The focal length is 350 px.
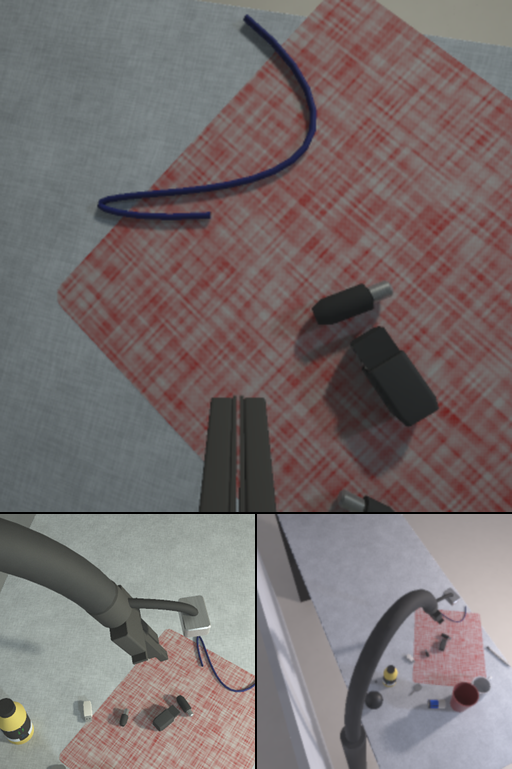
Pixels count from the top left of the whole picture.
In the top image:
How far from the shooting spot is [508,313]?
206 mm

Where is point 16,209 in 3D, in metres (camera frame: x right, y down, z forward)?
(-0.171, -0.032, 0.241)

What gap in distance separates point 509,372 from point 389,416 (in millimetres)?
72

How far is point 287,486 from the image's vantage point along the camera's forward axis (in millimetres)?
198

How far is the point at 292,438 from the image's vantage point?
0.665 feet

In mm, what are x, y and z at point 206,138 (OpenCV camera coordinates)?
(-34, -77, 238)

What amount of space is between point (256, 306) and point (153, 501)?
0.455 ft

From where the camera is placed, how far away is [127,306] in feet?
0.732

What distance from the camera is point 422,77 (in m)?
0.233

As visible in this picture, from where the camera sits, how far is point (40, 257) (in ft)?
0.766

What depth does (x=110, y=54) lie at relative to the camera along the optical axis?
0.254 metres

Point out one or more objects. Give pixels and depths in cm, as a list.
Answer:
- plug (351,302): 19.7 cm

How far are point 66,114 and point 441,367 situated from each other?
0.298 meters

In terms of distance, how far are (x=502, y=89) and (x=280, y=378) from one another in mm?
221

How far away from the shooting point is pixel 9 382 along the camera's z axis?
0.221m
